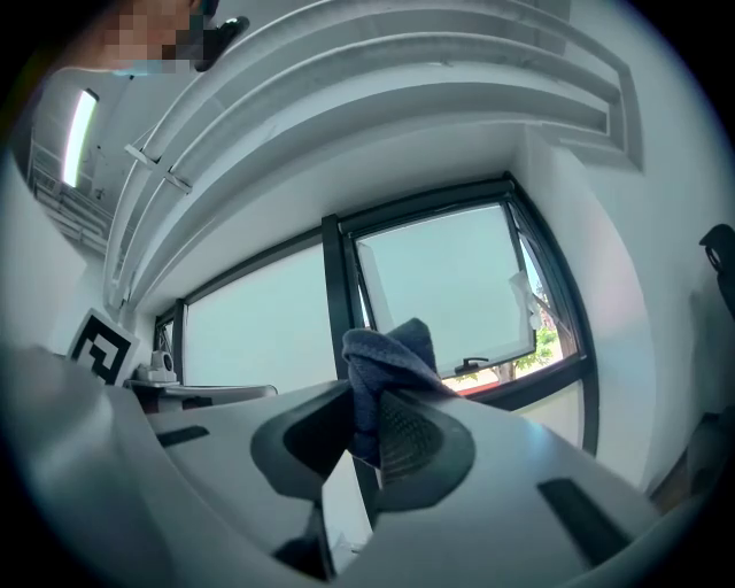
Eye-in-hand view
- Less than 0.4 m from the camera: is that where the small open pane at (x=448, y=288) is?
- No.
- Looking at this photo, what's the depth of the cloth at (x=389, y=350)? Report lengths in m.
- The cloth at (x=389, y=350) sits about 0.094 m away.
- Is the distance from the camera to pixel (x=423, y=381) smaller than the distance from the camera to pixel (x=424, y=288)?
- Yes.
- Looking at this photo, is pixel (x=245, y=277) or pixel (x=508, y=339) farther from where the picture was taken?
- The farther one is pixel (x=245, y=277).
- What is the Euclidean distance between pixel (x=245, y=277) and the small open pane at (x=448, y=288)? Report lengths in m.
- Around 1.184 m, point to point.
